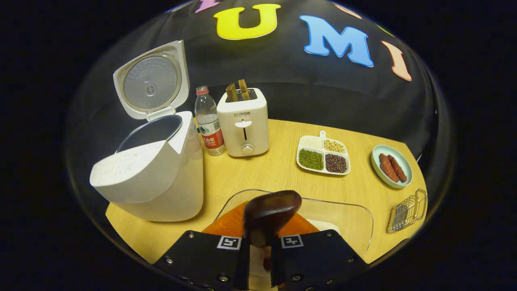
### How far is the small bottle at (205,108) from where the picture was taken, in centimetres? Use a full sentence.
The small bottle at (205,108) lies at roughly 28.1 centimetres from the camera.

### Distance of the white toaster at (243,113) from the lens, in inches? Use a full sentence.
The distance from the camera to the white toaster at (243,113) is 10.6 inches.

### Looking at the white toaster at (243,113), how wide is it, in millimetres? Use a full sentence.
The real-world width of the white toaster at (243,113) is close to 112 millimetres.

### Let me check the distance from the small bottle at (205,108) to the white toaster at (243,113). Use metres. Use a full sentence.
A straight line from the small bottle at (205,108) to the white toaster at (243,113) would be 0.100 metres long.

